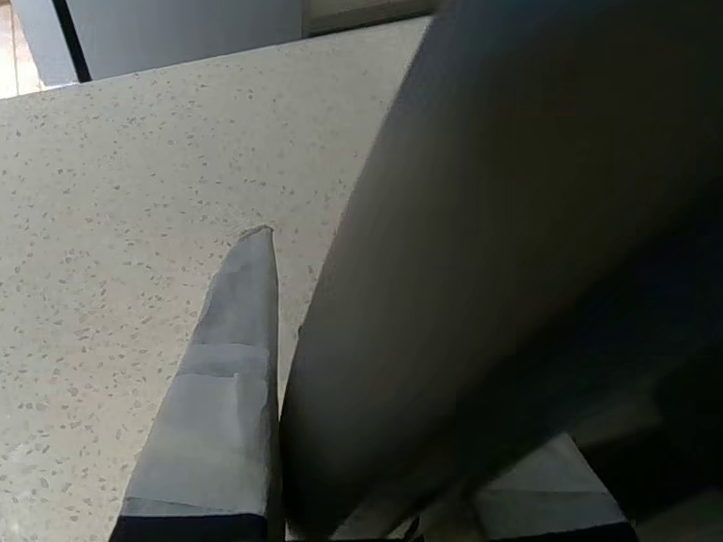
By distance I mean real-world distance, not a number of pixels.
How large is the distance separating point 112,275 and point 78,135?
0.125 m

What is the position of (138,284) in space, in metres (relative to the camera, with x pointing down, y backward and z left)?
(0.007, -0.315, 0.121)

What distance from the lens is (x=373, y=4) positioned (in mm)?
1671

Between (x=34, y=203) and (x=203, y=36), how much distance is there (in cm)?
119.7

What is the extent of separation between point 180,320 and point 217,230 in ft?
0.208

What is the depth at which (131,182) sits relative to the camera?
14.20 inches

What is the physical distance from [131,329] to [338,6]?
1.519 meters

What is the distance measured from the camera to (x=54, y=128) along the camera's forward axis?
385mm

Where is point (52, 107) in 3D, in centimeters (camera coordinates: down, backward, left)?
(-11.5, -39.9, 21.5)

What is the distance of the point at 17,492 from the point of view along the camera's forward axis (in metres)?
0.243

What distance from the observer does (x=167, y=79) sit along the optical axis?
0.426 m

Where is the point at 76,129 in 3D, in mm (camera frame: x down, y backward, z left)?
(-95, -387, 192)

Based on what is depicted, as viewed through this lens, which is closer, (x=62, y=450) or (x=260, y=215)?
(x=62, y=450)

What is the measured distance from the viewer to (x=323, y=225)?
13.93 inches

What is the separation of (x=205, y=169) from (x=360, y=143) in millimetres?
101

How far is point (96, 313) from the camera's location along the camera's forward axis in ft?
0.988

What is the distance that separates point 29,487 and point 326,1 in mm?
1578

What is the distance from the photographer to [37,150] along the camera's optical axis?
37.2 centimetres

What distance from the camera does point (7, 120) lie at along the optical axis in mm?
388
